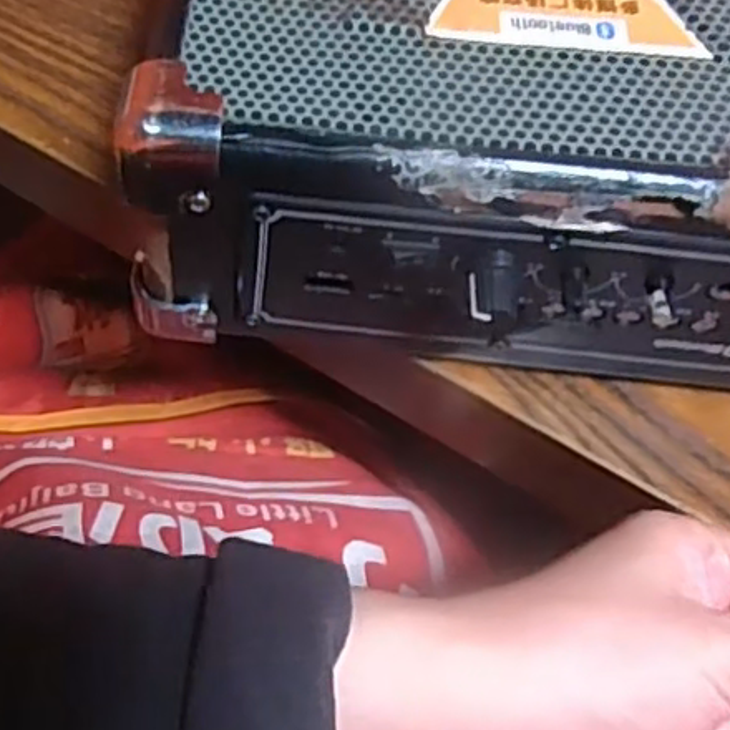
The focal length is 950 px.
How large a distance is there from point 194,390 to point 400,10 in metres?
0.23

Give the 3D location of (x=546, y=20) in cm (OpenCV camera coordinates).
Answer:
(4.6, -8.9, 24.7)

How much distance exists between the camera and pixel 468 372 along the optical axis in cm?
30.5

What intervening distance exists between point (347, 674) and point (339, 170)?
4.50 inches

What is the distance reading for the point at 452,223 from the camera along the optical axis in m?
0.23

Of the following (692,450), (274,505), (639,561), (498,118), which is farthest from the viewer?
(274,505)

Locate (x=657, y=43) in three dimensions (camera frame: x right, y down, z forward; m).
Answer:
(0.074, -0.082, 0.248)

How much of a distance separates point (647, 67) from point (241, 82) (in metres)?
0.10

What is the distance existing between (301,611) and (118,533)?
0.370 feet

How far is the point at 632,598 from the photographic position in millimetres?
246

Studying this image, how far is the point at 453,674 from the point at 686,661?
0.170ft

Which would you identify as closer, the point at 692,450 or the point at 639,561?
the point at 639,561

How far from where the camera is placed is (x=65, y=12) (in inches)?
13.69

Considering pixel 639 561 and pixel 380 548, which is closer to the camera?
pixel 639 561

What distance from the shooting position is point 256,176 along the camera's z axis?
8.75 inches

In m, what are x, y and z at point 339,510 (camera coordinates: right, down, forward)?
(-0.011, 0.052, 0.357)

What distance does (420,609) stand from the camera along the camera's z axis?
0.23 metres

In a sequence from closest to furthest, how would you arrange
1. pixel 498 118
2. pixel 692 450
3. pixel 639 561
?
pixel 498 118, pixel 639 561, pixel 692 450

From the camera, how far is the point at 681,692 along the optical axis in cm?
23.3

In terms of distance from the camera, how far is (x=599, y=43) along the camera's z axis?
24.5 cm

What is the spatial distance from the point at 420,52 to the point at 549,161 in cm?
4.3

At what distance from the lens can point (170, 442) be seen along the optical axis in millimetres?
388

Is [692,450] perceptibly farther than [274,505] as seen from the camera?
No
